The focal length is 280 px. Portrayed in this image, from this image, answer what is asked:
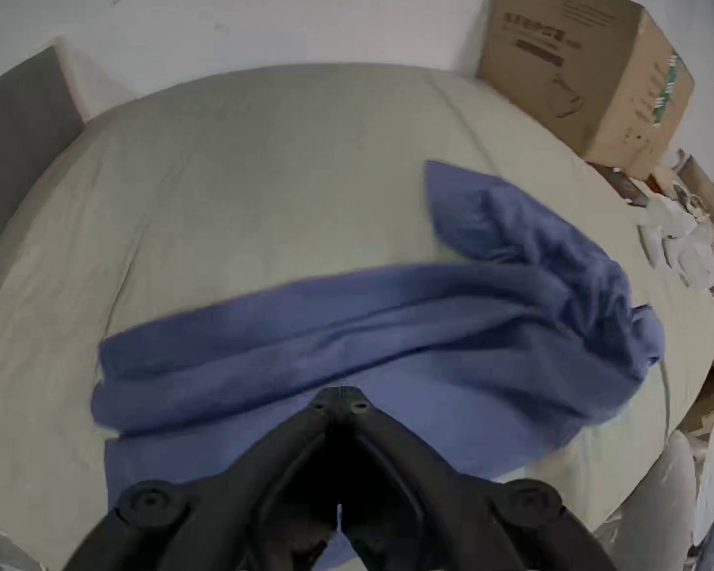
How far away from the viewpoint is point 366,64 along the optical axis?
71.7 cm

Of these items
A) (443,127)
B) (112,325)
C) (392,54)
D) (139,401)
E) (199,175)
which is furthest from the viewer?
(392,54)

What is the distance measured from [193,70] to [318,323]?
0.95 metres

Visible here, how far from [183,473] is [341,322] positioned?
16.8 centimetres

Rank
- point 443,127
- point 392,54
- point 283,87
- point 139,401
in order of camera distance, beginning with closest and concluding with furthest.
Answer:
point 139,401
point 443,127
point 283,87
point 392,54

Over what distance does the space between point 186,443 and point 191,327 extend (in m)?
0.09

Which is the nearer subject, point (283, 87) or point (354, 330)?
point (354, 330)

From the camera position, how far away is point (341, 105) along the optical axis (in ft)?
1.53

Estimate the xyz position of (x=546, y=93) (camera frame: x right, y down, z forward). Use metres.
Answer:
(0.572, -0.552, 0.554)

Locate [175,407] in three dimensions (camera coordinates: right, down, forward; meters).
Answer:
(-0.131, 0.092, 0.161)

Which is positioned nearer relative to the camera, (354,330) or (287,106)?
(354,330)

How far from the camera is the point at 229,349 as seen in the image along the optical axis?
195 millimetres

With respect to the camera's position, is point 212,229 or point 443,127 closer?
point 212,229

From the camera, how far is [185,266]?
237mm

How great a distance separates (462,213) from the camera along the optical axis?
30.2 cm

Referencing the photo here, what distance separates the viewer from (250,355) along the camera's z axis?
0.19m

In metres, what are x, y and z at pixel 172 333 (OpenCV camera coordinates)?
(-0.153, 0.041, 0.194)

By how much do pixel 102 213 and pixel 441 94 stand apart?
0.77 metres

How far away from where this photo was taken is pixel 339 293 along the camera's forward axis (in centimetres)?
22.7

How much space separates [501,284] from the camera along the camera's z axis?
0.23m

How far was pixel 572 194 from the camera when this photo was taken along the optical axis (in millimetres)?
383

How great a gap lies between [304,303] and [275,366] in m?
0.06

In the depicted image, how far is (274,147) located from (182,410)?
0.35 meters
